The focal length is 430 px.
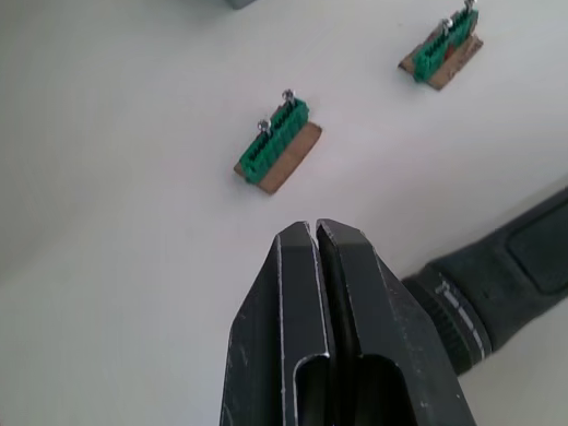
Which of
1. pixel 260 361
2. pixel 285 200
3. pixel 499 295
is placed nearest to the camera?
pixel 260 361

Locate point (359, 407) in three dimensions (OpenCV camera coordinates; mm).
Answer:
(11, 29, 63)

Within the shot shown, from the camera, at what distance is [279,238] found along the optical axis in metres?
0.085

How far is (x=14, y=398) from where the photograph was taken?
18.9 centimetres

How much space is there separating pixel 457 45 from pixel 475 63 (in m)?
0.015

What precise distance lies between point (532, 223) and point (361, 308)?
123 millimetres

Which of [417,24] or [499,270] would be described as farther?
[417,24]

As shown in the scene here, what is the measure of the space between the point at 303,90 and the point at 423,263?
0.376ft

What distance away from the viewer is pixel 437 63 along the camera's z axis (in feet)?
0.720

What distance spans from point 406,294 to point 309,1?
9.47 inches

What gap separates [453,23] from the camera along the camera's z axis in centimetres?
22.2

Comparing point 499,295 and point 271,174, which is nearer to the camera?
point 499,295

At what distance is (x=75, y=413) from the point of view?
182 mm

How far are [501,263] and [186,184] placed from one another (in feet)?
0.490

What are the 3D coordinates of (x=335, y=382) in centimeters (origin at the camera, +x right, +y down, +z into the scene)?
(0.8, 2.5, 6.4)

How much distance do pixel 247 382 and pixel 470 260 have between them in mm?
123

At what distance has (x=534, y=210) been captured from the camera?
0.539 ft

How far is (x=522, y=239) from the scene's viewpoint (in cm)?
15.6

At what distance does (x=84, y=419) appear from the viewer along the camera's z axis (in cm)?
18.1

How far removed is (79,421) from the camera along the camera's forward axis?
18.1cm

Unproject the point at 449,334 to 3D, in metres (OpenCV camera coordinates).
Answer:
(0.056, 0.042, 0.145)

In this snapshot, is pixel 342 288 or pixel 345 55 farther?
pixel 345 55

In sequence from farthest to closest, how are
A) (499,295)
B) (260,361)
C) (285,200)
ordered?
(285,200) > (499,295) > (260,361)
